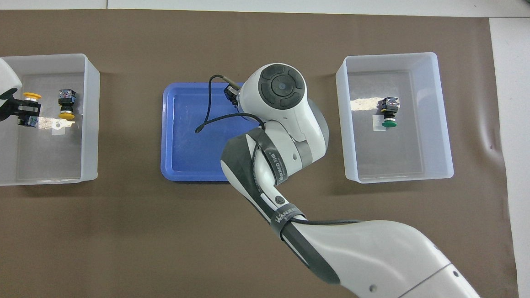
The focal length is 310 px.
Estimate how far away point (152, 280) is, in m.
0.82
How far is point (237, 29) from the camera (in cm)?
92.6
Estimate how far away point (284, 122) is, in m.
0.48
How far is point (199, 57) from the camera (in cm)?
90.9
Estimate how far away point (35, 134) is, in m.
0.87
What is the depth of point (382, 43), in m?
0.93
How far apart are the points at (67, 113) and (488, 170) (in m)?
1.17
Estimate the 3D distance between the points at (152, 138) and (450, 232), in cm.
85.7
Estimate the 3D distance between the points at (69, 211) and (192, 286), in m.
0.39
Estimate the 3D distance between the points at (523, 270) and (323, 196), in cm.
56.6
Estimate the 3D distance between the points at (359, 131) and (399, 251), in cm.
56.4
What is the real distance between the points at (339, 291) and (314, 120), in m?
0.57
